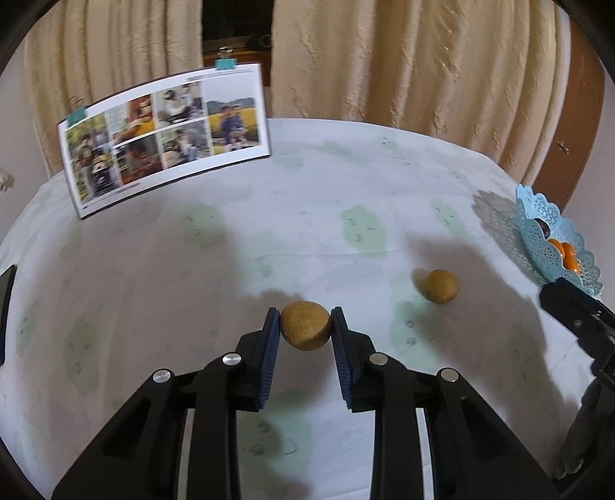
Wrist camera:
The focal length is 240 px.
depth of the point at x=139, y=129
0.212 m
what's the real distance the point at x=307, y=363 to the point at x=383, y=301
0.074 m
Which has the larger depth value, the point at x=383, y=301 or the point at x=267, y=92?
The point at x=267, y=92
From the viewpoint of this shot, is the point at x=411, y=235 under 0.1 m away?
No
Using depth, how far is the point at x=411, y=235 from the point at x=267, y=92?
0.497 m
